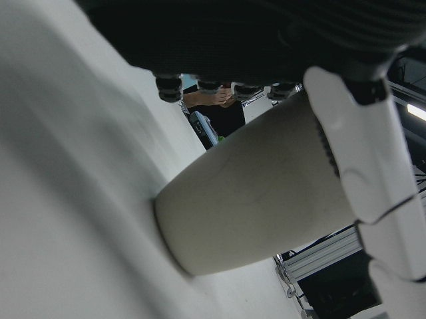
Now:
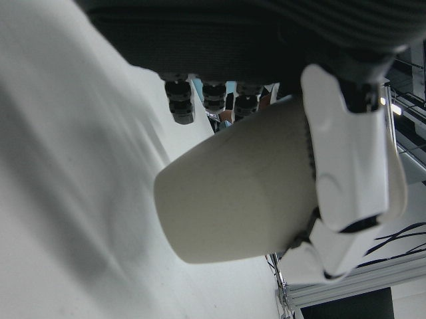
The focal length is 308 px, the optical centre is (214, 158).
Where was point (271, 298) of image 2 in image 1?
[275, 277]
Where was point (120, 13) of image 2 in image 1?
on the gripper
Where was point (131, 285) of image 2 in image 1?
[186, 305]
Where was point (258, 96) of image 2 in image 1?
hidden
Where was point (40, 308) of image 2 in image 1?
out of view
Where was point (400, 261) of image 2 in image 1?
hidden
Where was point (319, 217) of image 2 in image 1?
on the gripper
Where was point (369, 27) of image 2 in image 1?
on the gripper
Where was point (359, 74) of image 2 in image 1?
on the gripper
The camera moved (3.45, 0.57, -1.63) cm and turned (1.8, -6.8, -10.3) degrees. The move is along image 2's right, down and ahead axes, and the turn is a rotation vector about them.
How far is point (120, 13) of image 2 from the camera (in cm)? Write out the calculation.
In image 1: it moves with the camera, so can't triangulate
Estimated depth ~ 7.6 cm
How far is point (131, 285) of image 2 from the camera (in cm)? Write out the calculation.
In image 1: (186, 305)
Lens distortion: small
With the camera's turn undone = (186, 305) rotated by (-1.8, 6.8, 10.3) degrees = (195, 311)
Disparity in x = 195 - 131 = 64 px
Pixels from centre = 195 - 214 = -19 px
Depth = (focal length * move right - pixels from centre * move ahead) / disparity = (308 * 3.45 - (-19) * (-1.63)) / 64 = (1062.6 - 30.97) / 64 = 1031.63 / 64 = 16.1 cm
